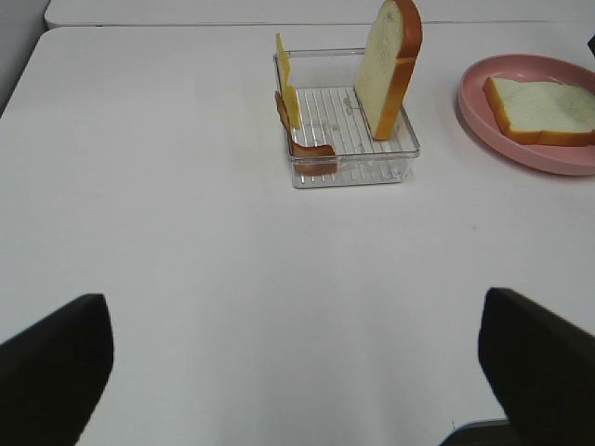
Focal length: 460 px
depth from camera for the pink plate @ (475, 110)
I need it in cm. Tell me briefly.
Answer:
It's about 57.2 centimetres away.
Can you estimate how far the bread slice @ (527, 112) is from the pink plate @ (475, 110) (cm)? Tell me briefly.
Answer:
About 5.8 centimetres apart.
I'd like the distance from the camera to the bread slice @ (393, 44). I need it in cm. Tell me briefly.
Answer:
I'd estimate 46.8 centimetres.
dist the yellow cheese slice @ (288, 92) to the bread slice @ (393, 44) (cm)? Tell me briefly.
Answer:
They're about 12.1 centimetres apart.
